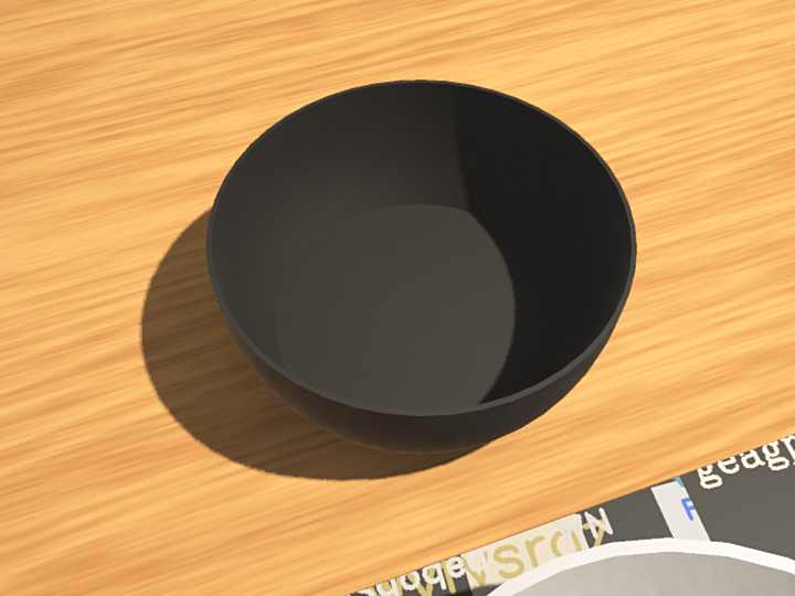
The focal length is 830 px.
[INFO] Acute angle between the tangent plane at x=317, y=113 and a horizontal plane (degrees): 89
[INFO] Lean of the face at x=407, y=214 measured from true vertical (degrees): 90
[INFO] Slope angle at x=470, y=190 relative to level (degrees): 62
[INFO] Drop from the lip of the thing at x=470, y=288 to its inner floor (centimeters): 5
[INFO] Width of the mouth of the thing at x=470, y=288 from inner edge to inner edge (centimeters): 12
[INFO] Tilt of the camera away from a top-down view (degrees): 35
